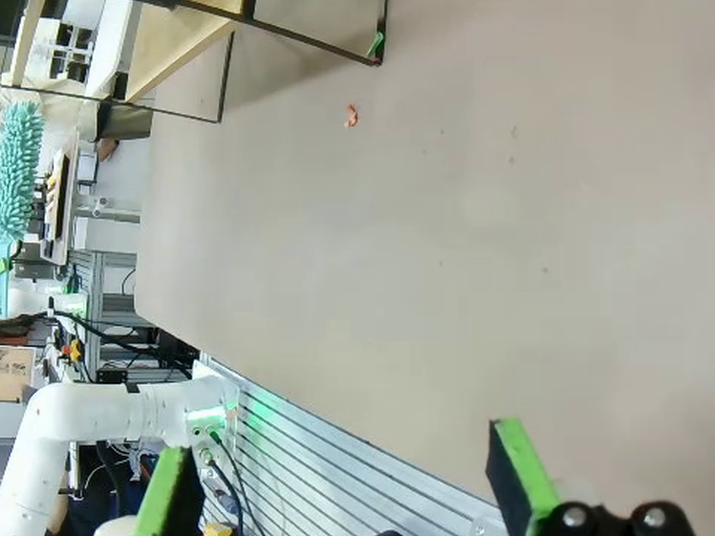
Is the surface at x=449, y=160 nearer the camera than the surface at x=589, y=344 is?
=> No.
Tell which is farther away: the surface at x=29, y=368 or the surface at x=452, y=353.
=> The surface at x=29, y=368.
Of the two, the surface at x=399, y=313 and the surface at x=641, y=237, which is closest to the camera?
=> The surface at x=641, y=237.
